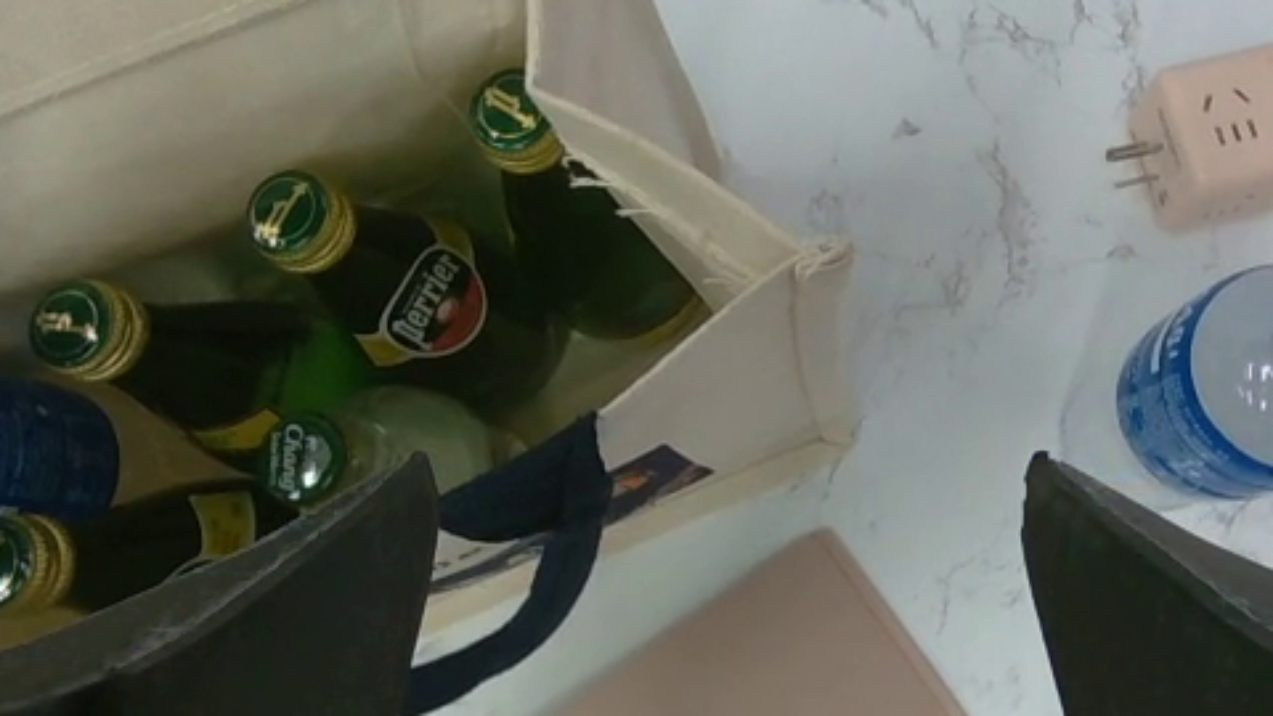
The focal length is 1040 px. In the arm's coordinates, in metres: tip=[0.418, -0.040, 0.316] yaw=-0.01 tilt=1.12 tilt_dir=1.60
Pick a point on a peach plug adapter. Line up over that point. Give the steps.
Peach plug adapter: pixel (1237, 136)
Going straight down, the gripper lands at: (787, 571)
Offset right in the image ≈ 0.181 m
Offset up in the image ≈ 0.162 m
Image right, in the arm's axes = (cos(yaw), sin(yaw)) = (cos(-0.01), sin(-0.01)) = (1.000, -0.010)
Image up, in the arm's axes = (-sin(yaw), cos(yaw)) = (0.010, 1.000)
Move = offset right × image right + offset up × image up = 0.181 × (1.000, -0.010) + 0.162 × (0.010, 1.000) = (0.183, 0.160) m
Goal = tip + move = (0.418, -0.040) + (0.183, 0.160) = (0.601, 0.120) m
Distance to move = √(0.183² + 0.160²) = 0.243 m
Lined up before moving (within 0.02 m)? 0.243 ≥ 0.02, so no
